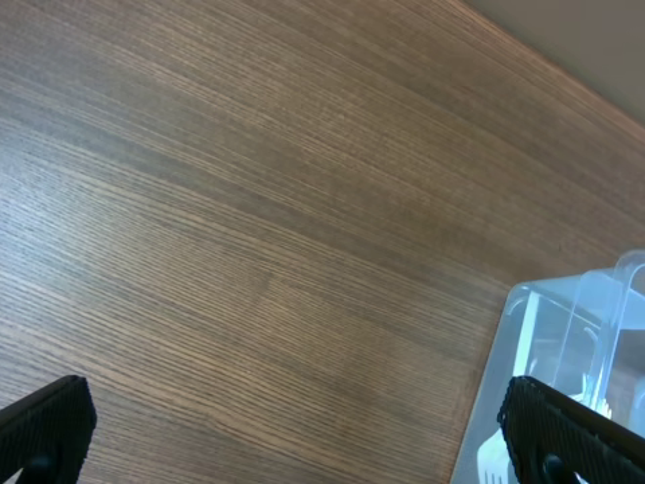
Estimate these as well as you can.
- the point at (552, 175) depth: 37.6cm
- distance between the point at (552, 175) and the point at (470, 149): 8.3cm
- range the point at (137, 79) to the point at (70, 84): 3.9cm
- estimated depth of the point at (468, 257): 33.5cm
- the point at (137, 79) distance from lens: 27.1cm
